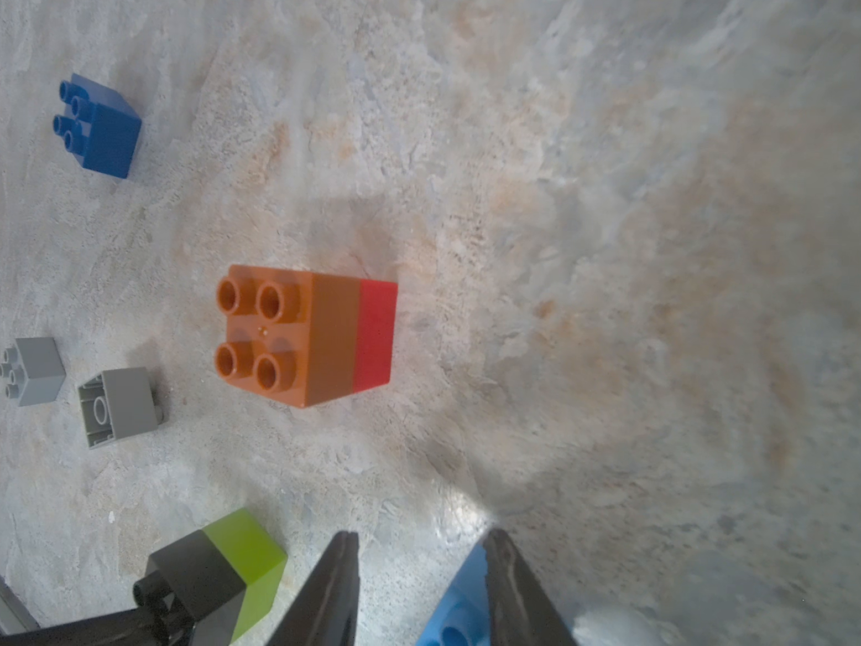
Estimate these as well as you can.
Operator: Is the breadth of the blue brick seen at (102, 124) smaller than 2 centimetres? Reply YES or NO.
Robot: NO.
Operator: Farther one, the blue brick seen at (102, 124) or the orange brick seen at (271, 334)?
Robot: The blue brick.
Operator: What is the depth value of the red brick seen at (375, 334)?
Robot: 11.6 centimetres.
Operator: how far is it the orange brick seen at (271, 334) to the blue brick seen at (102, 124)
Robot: 17.8 centimetres.
